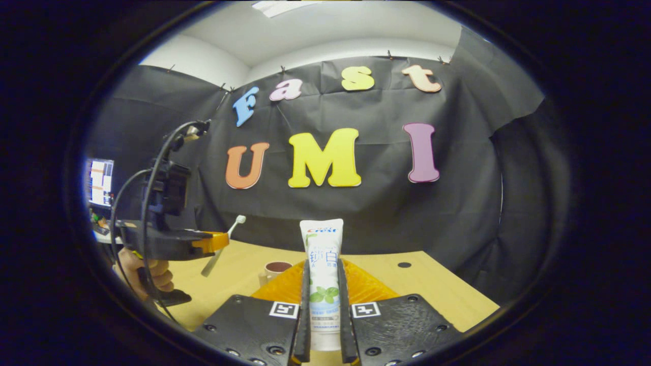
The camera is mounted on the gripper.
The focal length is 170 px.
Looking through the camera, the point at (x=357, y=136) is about 757 millimetres away.
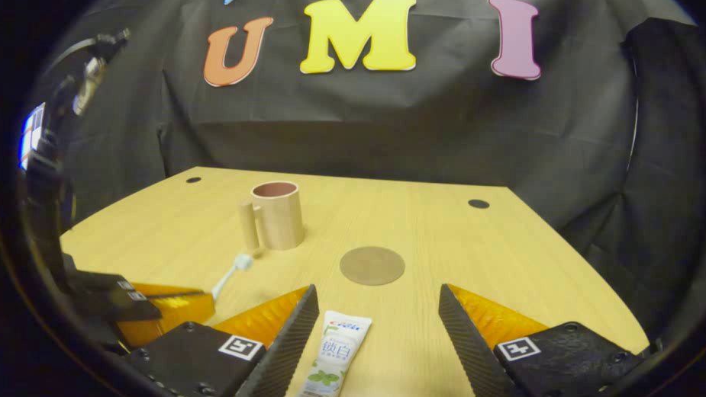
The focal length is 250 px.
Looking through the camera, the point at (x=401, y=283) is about 308 millimetres away.
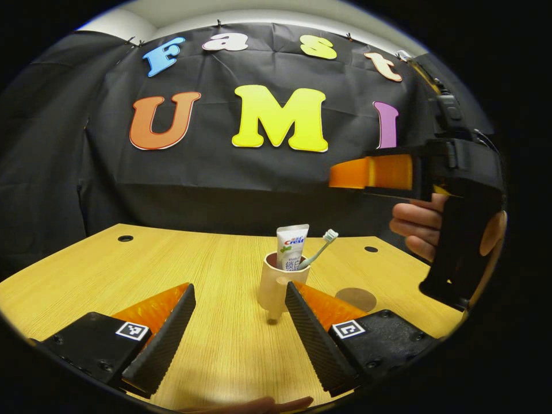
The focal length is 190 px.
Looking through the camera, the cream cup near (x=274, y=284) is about 247 millimetres away.
